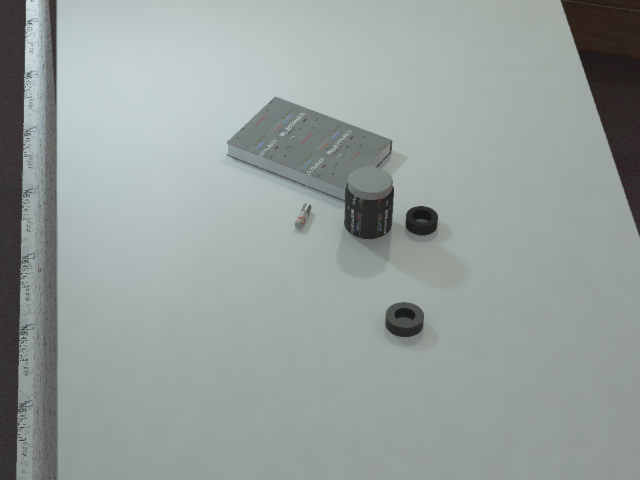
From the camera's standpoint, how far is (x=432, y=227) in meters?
3.33

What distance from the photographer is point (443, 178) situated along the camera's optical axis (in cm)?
344.3

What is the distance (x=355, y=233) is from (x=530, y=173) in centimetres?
34.4

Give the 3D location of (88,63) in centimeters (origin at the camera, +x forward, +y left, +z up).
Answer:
(366.6, 40.6, 31.0)

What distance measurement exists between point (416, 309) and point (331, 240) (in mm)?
223

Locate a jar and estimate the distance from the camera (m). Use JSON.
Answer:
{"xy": [369, 203], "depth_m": 3.265}

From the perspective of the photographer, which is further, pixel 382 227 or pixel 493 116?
pixel 493 116

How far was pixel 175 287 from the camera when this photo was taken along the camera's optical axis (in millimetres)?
3214

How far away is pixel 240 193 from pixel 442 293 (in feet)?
1.30

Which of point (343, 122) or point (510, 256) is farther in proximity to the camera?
point (343, 122)

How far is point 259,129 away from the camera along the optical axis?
11.443ft

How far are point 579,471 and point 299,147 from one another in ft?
2.65

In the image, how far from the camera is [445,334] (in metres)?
3.15

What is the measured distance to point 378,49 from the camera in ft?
12.22

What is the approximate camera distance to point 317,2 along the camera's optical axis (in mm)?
3836

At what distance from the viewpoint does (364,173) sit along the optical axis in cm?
329.2

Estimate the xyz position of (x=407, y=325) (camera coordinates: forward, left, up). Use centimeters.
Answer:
(313.4, -13.1, -12.8)
